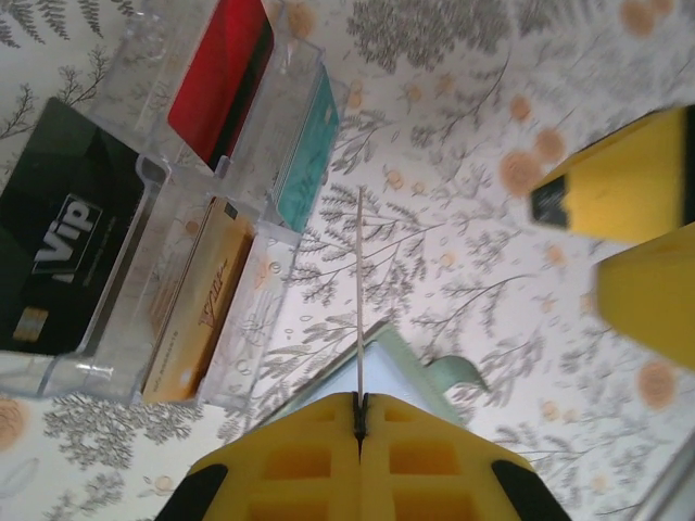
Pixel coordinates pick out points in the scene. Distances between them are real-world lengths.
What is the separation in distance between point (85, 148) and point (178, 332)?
0.080m

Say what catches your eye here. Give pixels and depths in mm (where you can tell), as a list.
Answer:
- clear tray (152, 163)
- table (456, 131): 315 mm

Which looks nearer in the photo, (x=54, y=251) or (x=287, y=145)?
(x=54, y=251)

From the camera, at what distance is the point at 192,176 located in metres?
0.190

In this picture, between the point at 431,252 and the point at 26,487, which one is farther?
the point at 431,252

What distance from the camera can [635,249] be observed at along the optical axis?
0.089 meters

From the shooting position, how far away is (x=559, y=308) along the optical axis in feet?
1.053

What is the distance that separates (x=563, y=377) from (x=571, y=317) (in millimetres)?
46

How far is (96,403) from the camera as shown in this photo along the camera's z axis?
22.6 cm

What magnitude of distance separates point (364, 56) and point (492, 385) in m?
0.250

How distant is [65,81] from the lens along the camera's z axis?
0.794ft

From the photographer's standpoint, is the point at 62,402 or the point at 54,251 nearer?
the point at 54,251

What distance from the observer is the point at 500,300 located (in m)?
0.307

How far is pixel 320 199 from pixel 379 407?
0.208 meters

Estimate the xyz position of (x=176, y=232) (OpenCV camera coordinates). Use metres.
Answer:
(-0.076, -0.012, 0.183)

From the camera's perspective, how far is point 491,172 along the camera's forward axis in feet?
1.047

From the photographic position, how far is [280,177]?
0.713 ft

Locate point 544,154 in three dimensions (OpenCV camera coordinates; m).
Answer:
(0.155, -0.085, 0.336)
